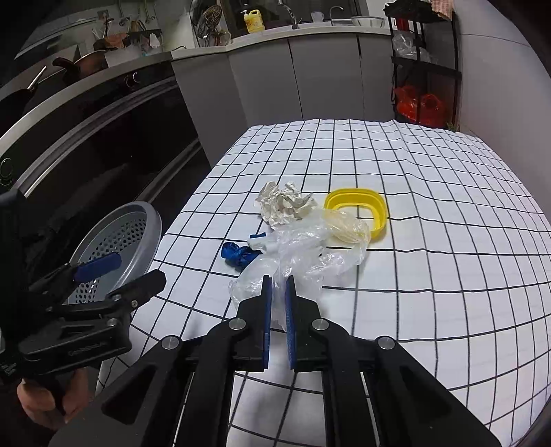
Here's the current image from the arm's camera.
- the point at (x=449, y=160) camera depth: 29 cm
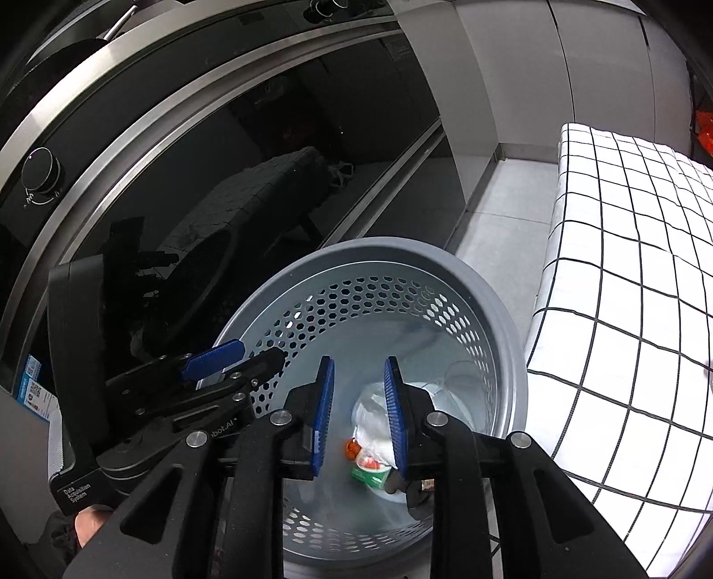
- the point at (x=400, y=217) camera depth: 52 cm
